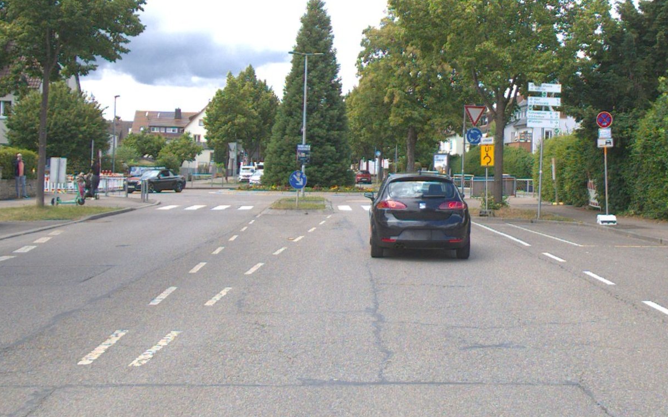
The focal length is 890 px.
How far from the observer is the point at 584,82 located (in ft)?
95.3

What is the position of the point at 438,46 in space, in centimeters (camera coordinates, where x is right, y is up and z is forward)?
(348, 512, 2936)

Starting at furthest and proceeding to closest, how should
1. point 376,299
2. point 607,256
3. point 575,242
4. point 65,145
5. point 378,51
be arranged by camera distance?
point 378,51 → point 65,145 → point 575,242 → point 607,256 → point 376,299

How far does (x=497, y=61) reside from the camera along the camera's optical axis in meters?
26.9

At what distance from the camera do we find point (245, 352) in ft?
25.2

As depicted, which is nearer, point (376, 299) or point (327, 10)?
point (376, 299)

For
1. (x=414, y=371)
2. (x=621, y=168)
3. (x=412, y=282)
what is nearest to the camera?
(x=414, y=371)

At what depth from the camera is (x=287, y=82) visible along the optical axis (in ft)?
181

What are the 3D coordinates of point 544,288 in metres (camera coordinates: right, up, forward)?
(2.75, -1.01, 11.62)

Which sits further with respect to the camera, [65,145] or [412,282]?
[65,145]

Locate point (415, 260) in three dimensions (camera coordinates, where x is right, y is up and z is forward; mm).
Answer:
(1378, -843, 15087)

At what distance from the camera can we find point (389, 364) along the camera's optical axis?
709 cm

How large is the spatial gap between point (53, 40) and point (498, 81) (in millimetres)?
13950

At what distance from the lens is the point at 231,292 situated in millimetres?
11187

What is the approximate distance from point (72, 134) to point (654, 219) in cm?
4467

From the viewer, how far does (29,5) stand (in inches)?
1038

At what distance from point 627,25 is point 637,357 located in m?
22.9

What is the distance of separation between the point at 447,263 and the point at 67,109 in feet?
171

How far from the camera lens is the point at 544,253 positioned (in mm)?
16561

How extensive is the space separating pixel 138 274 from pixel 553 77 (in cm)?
2048

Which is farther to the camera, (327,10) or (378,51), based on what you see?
(378,51)

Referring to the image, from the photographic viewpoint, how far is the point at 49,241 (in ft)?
64.2

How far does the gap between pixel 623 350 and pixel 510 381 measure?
1626 millimetres
